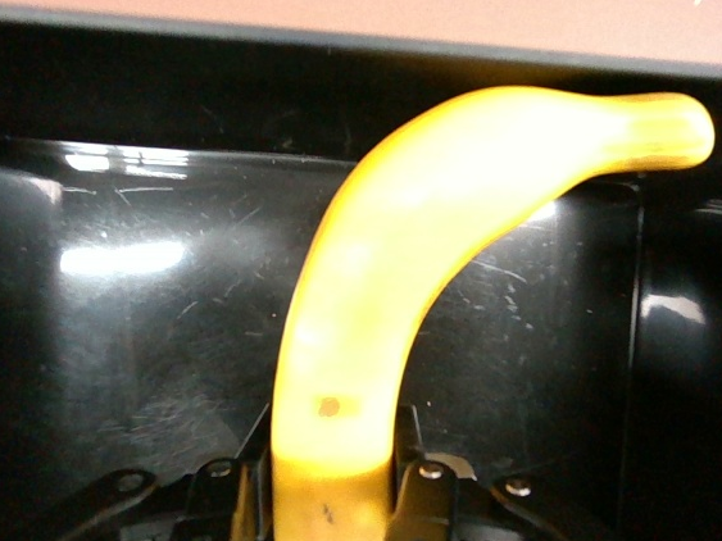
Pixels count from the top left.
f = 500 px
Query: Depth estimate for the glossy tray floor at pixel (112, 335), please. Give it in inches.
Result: 8.2
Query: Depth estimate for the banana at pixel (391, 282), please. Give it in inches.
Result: 4.5
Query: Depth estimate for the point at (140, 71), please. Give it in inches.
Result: 5.0
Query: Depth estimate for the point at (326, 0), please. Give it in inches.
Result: 8.1
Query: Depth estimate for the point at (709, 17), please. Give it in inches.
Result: 8.2
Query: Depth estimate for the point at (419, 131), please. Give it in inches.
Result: 4.4
